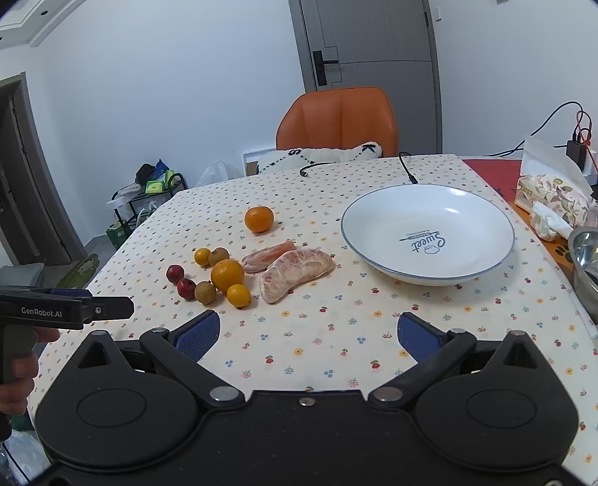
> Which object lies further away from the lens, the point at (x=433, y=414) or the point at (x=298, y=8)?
The point at (x=298, y=8), I'd say.
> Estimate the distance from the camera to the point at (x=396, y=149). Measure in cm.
I'd estimate 85 centimetres.
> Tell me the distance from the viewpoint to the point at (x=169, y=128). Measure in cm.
Approximately 171 centimetres.
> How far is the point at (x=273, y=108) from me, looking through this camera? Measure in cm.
The point at (x=273, y=108) sits about 165 centimetres away.
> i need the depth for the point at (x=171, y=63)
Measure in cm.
144 centimetres from the camera.
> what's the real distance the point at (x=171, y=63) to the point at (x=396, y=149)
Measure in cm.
Best guess: 166 centimetres.
